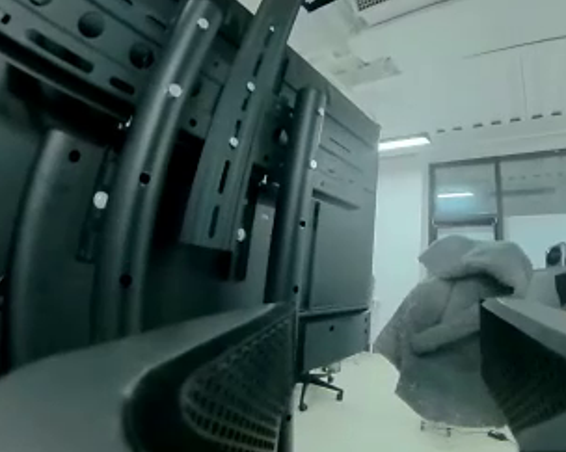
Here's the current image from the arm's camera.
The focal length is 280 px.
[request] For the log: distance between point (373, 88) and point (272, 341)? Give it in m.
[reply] 2.8 metres
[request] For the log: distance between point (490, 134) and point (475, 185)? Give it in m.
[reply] 0.7 metres
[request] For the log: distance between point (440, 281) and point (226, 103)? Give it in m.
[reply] 0.3 metres
